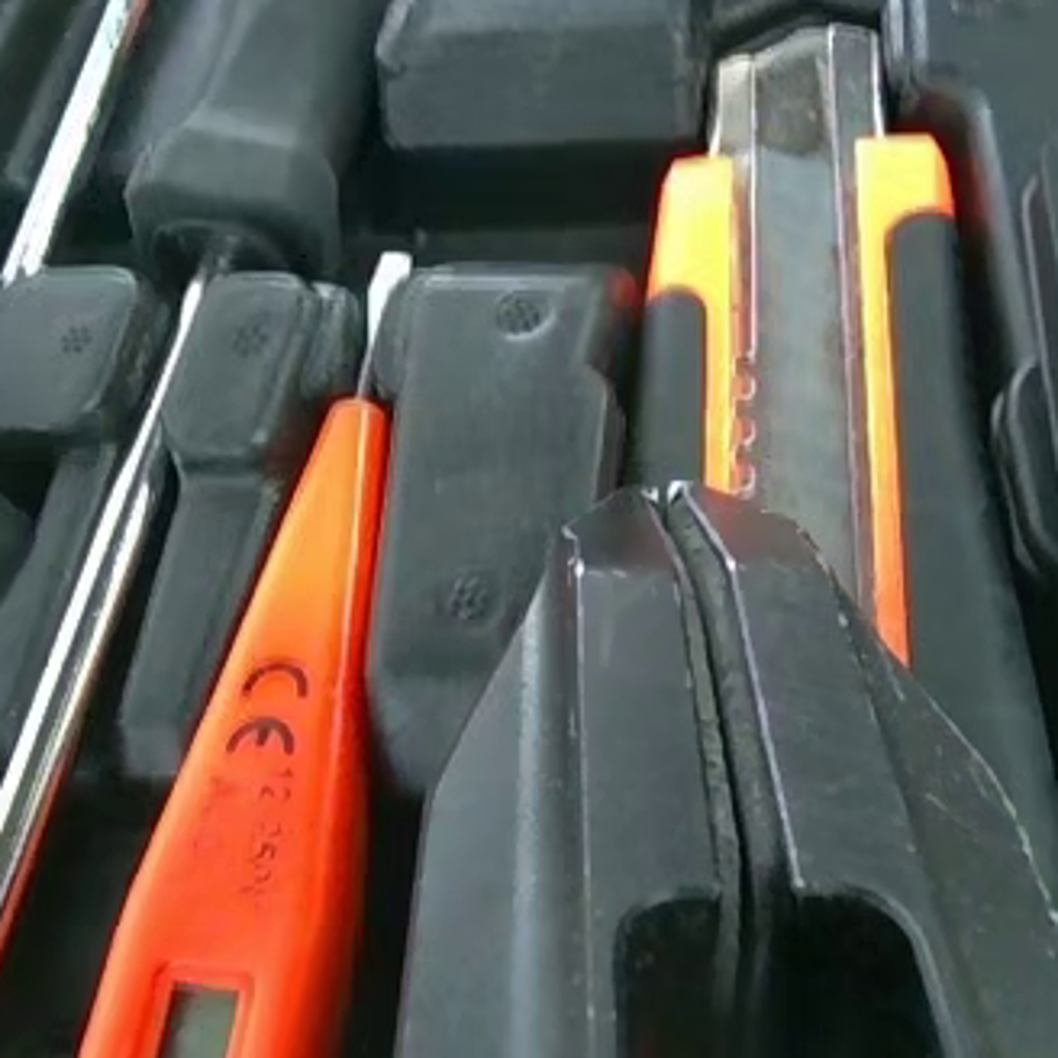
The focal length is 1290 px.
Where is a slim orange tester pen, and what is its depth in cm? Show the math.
Position in the image: (227, 885)
Endpoints: (165, 805), (361, 860)
Apparent span = √((361 − 165)² + (860 − 805)²) = 204 px
Actual span ≈ 1.6 cm
Depth = focal length × actual span / apparent span = 1290 × 1.6 / 204 = 10.1 cm
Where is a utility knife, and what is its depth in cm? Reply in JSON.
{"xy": [824, 333], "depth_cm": 11.6}
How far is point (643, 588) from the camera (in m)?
0.080
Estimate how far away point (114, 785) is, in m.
0.110
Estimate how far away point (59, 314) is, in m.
0.128
